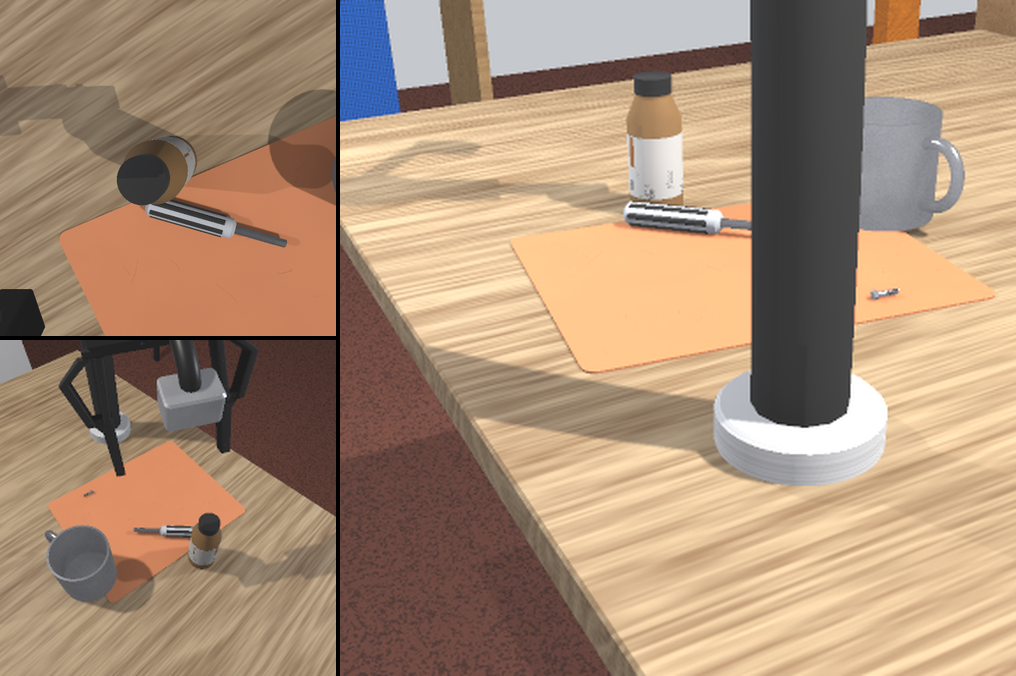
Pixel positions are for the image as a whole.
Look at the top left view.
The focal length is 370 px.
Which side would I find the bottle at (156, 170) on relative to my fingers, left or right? Left.
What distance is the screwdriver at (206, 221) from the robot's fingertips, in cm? About 20.7cm.
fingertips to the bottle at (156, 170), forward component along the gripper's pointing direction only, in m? About 0.116m.
